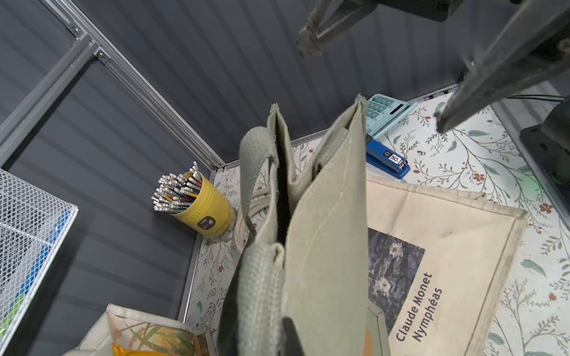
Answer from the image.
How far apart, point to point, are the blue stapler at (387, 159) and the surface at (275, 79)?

320 mm.

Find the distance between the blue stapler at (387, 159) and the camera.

543 mm.

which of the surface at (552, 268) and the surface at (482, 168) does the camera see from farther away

The surface at (482, 168).

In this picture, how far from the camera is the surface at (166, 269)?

611 mm.

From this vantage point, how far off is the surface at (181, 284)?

640 mm.

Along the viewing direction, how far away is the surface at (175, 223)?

673 mm.

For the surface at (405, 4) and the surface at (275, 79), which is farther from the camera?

The surface at (275, 79).

